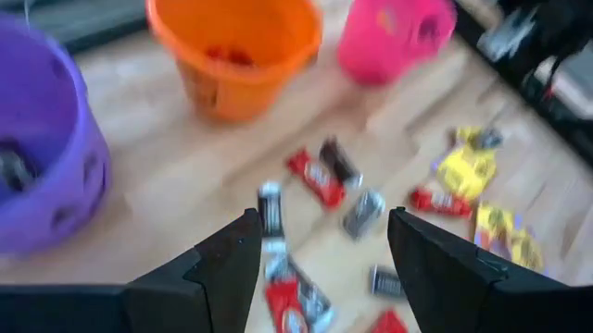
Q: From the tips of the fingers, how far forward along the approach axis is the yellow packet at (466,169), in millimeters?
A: Roughly 330 millimeters.
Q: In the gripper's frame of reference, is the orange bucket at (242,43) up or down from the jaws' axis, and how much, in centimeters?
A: 7.8 centimeters up.
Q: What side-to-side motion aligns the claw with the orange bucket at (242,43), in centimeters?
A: 8.6 centimeters to the left.
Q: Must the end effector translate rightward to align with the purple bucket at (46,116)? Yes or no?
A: No.
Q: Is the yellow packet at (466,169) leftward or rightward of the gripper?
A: Right.
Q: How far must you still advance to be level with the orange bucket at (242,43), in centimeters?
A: Roughly 32.8 centimeters.
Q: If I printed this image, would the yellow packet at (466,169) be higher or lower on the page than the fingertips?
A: Higher.
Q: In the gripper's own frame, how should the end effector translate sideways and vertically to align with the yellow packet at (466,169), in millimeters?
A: 242 millimeters to the right, 99 millimeters down.
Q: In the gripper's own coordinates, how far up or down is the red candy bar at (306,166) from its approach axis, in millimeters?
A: 72 millimeters down.
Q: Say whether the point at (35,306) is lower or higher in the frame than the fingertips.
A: Lower.
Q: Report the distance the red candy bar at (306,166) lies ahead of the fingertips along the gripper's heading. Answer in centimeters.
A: Roughly 26.4 centimeters.
